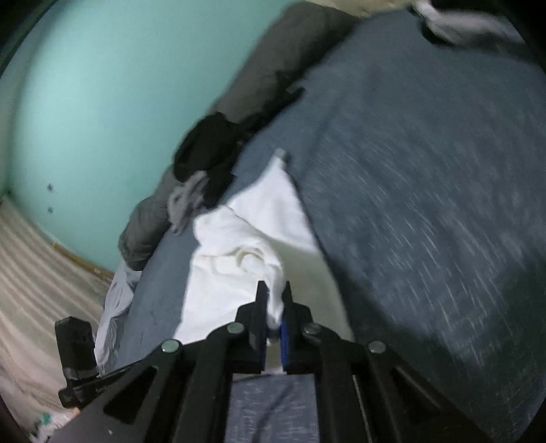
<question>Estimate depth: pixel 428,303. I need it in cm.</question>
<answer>9.9 cm</answer>
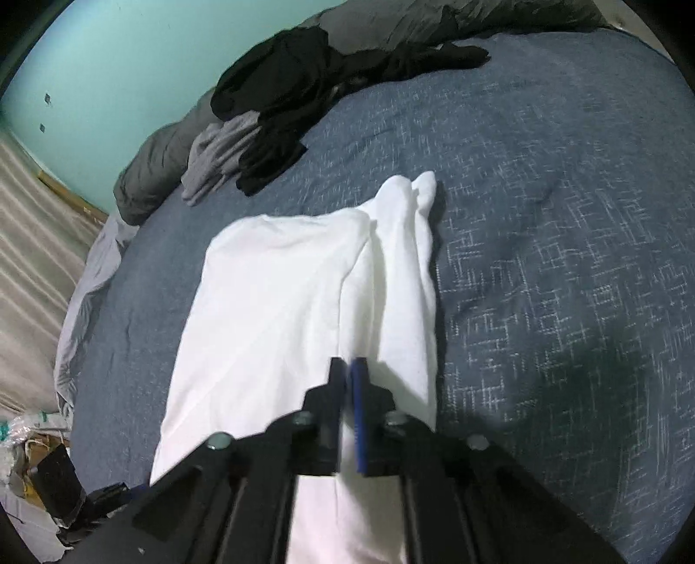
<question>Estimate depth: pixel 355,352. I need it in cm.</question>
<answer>12.9 cm</answer>
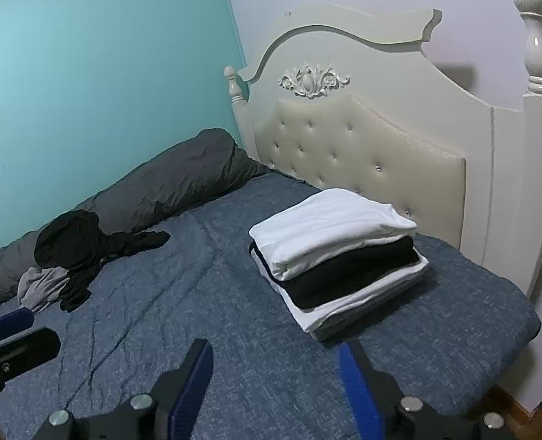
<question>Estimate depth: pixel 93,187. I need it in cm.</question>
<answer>124.3 cm</answer>
